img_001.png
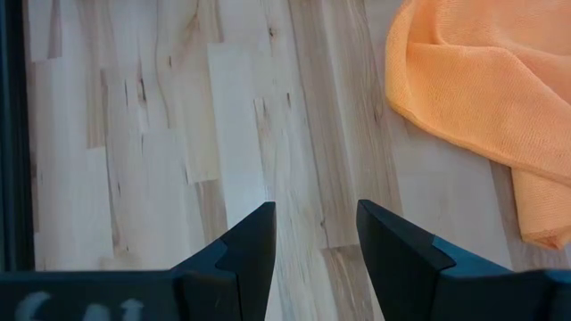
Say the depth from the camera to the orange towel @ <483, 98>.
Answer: Approximately 265 millimeters.
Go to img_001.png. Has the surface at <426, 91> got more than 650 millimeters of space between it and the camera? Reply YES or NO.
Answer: NO.
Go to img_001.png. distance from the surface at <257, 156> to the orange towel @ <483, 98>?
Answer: Approximately 222 millimeters.
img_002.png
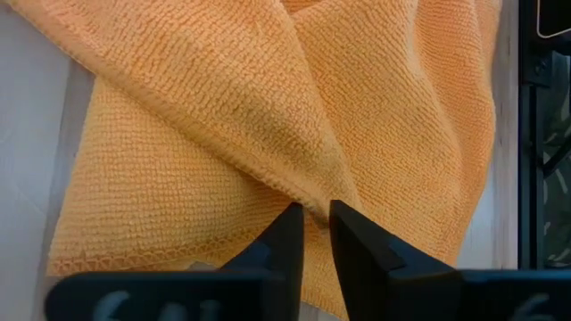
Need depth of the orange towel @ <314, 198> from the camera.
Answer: Approximately 107 millimeters.
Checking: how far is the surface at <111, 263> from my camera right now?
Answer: Approximately 84 millimeters.
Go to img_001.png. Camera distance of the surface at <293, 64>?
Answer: Approximately 305 millimeters.
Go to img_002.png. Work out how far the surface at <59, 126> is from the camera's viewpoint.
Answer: Approximately 101 millimeters.
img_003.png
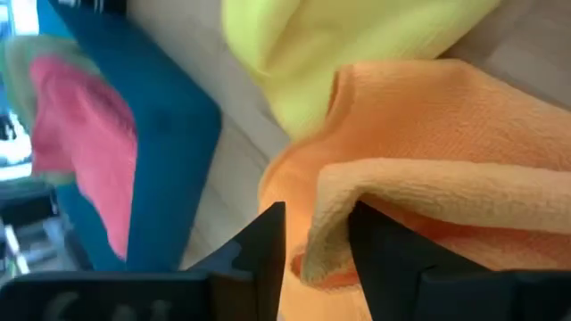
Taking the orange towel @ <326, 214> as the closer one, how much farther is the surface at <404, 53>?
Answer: Approximately 23 millimeters.
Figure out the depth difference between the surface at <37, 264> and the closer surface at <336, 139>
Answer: Approximately 2736 millimeters.
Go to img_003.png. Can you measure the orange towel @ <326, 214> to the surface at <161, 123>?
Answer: Approximately 136 millimeters.
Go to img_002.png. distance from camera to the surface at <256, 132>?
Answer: Approximately 97 millimeters.
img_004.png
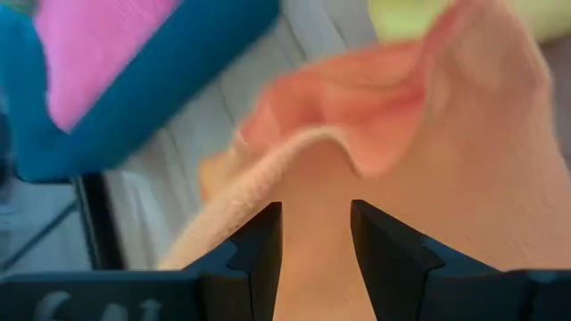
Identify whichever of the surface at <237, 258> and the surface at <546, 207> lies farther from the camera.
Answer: The surface at <546, 207>.
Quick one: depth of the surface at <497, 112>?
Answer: Approximately 121 millimeters.
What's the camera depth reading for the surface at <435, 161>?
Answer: Approximately 136 millimeters.
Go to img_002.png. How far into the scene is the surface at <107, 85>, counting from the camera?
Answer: Approximately 92 millimeters.
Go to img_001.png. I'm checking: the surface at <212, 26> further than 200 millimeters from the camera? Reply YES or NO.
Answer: YES.
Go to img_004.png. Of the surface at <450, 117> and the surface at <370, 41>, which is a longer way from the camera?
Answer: The surface at <370, 41>.
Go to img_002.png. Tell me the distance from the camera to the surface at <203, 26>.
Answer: Approximately 91 millimeters.
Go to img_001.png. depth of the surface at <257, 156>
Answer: Approximately 301 millimeters.
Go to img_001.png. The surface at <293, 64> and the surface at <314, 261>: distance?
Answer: Approximately 204 millimeters.
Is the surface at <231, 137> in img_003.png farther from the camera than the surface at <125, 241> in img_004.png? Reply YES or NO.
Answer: NO.
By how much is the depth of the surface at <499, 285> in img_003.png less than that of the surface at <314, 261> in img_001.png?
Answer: 246 millimeters.
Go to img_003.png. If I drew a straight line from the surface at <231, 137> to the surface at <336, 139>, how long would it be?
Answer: Approximately 116 millimeters.
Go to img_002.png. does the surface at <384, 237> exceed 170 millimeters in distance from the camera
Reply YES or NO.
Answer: NO.
